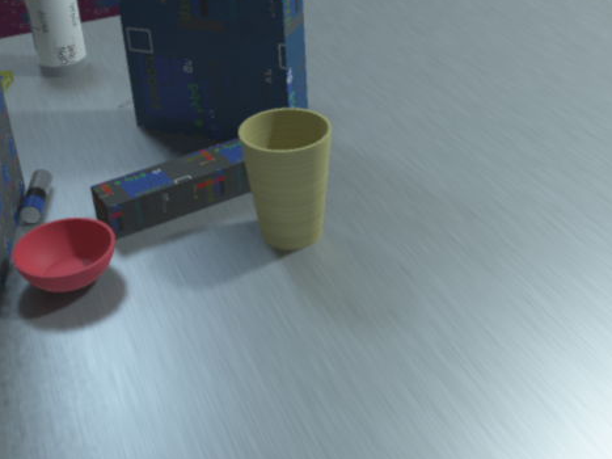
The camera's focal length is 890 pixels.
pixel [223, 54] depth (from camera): 90.1cm.
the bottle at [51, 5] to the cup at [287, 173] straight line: 51.0cm.
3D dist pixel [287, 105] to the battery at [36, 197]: 26.8cm.
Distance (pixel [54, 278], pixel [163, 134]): 30.7cm.
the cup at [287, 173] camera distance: 73.7cm.
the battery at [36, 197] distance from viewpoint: 84.4cm.
